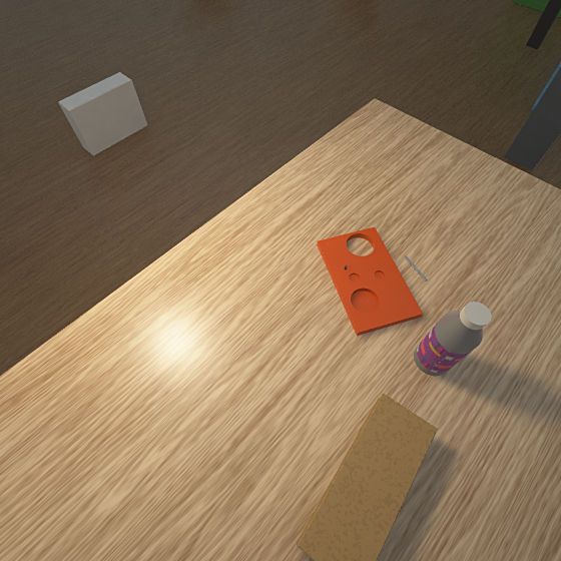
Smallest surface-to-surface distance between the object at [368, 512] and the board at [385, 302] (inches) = 3.9 in
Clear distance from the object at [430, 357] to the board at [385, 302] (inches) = 1.6 in
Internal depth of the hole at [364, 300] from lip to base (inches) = 0.3 in
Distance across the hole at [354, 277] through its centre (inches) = 0.7 in
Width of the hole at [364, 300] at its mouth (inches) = 1.8 in
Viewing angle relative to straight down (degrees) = 31°
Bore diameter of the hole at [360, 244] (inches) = 2.0 in
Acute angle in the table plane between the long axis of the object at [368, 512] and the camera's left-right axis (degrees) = 54°
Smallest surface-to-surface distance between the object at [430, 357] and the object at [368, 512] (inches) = 2.9 in
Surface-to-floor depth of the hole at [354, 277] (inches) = 0.2 in
